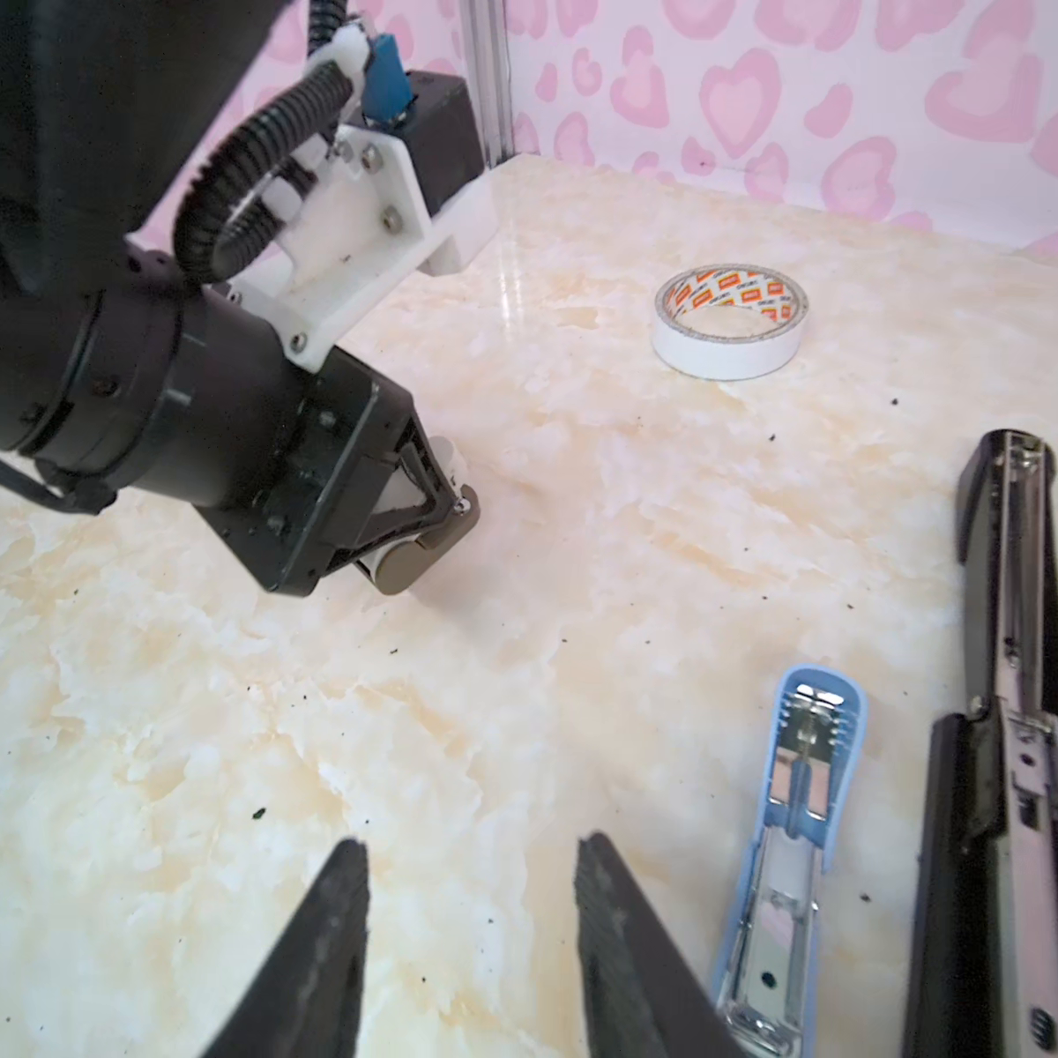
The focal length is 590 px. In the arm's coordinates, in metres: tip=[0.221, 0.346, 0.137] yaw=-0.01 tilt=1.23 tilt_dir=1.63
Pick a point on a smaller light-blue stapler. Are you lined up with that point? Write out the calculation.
Smaller light-blue stapler: pixel (791, 843)
Spot straight below the gripper: (532, 995)
Error right in the picture ≈ 0.088 m
Error up in the picture ≈ 0.034 m
Picture right, in the arm's axes = (cos(yaw), sin(yaw)) = (cos(-0.01), sin(-0.01)) = (1.000, -0.010)
Picture up, in the arm's axes = (-sin(yaw), cos(yaw)) = (0.010, 1.000)
Move = error right * picture right + error up * picture up = 0.088 * (1.000, -0.010) + 0.034 * (0.010, 1.000) = (0.088, 0.033) m
Goal = tip + move = (0.221, 0.346) + (0.088, 0.033) = (0.309, 0.379) m
Length of the move = sqrt(0.088^2 + 0.033^2) = 0.094 m
Lined up (within 0.02 m)? 0.094 >= 0.02, so no
